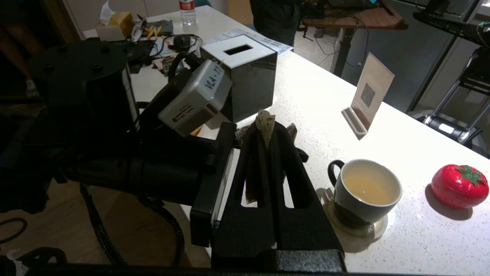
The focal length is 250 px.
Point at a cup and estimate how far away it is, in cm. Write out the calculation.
Pixel: (366, 184)
Opposite edges: (361, 159), (372, 223)
Apparent size = sqrt((372 - 361)**2 + (223 - 159)**2) = 65 px
Actual size ~ 10.4 cm
Depth = focal length * actual size / apparent size = 250 * 10.4 / 65 = 40.0 cm
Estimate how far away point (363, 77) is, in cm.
59.7
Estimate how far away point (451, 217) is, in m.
0.435
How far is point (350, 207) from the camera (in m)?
0.378
